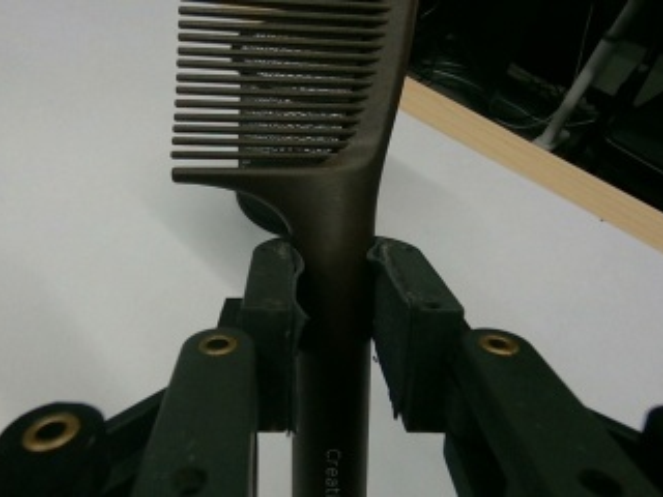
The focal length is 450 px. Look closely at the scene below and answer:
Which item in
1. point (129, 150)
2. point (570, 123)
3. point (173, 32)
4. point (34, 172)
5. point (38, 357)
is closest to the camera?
point (38, 357)

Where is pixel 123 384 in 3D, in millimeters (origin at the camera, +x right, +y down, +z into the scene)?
(-96, 62, 199)

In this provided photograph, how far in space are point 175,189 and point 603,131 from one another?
3.116 feet

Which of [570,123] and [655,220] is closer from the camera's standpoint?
[655,220]

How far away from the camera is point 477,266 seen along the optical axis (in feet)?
0.943

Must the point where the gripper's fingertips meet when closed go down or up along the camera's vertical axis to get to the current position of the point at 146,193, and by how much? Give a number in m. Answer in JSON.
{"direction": "up", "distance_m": 0.042}

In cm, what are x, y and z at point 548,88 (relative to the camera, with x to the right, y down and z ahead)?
(83.2, -62.1, 180.2)

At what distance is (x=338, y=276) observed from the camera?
0.289 ft

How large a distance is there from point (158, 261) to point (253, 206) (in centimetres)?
6.7

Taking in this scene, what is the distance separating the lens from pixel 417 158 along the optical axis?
0.354 meters

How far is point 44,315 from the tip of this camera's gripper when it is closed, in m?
0.178

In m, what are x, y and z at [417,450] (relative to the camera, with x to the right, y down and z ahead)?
(0.038, 0.091, 0.205)

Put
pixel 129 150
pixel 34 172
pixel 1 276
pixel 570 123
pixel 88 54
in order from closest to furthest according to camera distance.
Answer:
pixel 1 276
pixel 34 172
pixel 129 150
pixel 88 54
pixel 570 123

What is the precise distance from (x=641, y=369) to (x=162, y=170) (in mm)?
311

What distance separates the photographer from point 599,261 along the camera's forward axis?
1.004ft

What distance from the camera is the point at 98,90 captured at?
1.152 ft

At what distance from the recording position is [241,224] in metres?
0.279

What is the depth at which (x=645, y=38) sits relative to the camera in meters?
1.300

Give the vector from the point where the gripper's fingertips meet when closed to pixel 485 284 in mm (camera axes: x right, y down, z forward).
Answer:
(92, 15, 166)

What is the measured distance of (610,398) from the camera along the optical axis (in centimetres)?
24.2

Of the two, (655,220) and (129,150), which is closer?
(129,150)

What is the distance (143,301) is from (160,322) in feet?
0.053

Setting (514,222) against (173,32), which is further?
(173,32)

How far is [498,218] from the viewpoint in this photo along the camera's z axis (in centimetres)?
31.9

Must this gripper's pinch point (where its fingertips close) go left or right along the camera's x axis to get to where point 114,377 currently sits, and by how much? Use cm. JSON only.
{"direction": "left", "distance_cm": 10.0}

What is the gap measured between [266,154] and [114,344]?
0.171 metres

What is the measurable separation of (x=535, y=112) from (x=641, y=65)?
0.887 meters
